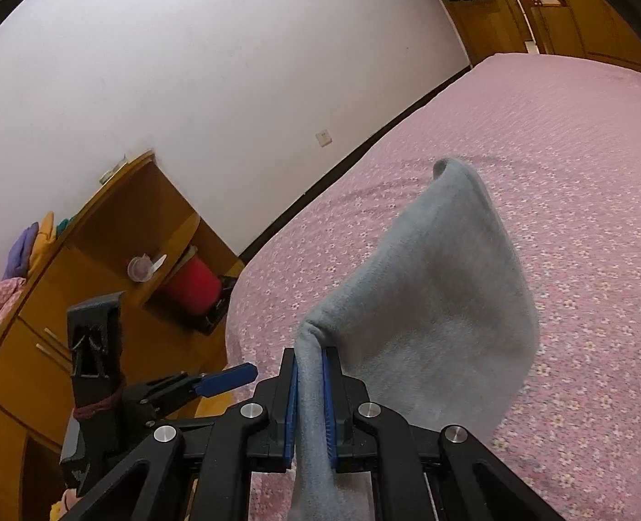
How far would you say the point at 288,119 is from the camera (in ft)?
4.867

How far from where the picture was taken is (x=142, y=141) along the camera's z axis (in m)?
1.071

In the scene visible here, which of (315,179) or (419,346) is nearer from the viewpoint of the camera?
(419,346)

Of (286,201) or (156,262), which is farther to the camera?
(286,201)

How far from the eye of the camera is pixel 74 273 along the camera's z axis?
630 mm

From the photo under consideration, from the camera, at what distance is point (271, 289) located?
41.2 centimetres

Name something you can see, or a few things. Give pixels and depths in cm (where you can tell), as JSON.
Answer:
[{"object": "red cylinder", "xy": [193, 283], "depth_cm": 107.3}, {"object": "pants", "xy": [439, 297]}, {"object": "clear cup", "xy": [140, 267]}]

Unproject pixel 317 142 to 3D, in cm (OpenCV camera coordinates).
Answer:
(-1.5, -74.2, 164.5)

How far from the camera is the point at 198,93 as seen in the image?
1141 millimetres

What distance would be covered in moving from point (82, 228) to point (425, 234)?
104.5 centimetres

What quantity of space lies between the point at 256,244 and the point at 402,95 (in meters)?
1.639

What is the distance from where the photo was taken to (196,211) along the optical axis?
1.383m

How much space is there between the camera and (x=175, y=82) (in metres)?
1.043

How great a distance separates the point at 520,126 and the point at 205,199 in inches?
55.43

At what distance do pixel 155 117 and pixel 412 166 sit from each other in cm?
124.9

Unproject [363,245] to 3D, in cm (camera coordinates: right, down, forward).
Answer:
(5.9, -2.1, 38.1)

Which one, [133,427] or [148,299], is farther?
[148,299]

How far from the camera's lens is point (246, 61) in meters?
1.205
